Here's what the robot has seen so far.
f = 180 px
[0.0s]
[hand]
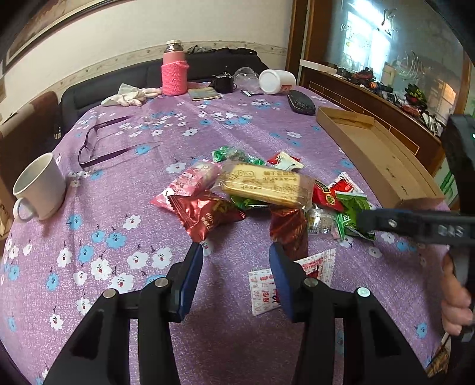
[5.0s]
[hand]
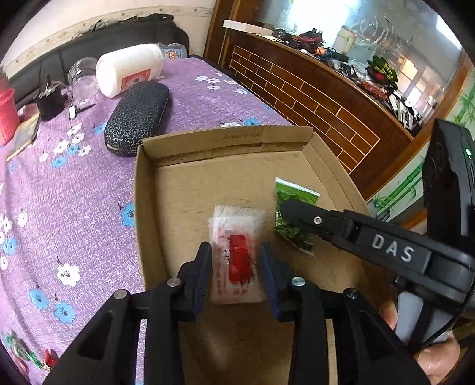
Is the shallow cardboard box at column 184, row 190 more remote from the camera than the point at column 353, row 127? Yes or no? No.
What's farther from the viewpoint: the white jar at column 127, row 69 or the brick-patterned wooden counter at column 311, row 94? The brick-patterned wooden counter is farther.
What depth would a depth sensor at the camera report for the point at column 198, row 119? 22.9 centimetres or so.
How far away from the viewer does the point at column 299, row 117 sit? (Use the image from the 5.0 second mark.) Maybe 75.8 centimetres.
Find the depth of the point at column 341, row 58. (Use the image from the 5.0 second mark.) Approximately 53.5 centimetres.
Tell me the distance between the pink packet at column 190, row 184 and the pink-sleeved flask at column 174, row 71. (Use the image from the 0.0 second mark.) Somewhere around 45.2 centimetres.
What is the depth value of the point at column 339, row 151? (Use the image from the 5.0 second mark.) Maybe 69.7 centimetres.
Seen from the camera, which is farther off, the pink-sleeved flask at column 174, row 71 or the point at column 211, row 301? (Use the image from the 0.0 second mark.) The pink-sleeved flask at column 174, row 71 is the more distant one.
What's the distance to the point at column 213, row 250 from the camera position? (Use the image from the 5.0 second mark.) The point at column 213, row 250 sits about 13.0 centimetres away.
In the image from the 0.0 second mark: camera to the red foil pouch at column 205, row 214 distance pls Looks like 14.2 centimetres.
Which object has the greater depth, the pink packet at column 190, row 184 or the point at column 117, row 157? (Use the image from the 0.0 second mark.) Looks like the point at column 117, row 157.
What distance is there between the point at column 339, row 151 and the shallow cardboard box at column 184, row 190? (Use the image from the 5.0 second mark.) approx 76.0 centimetres
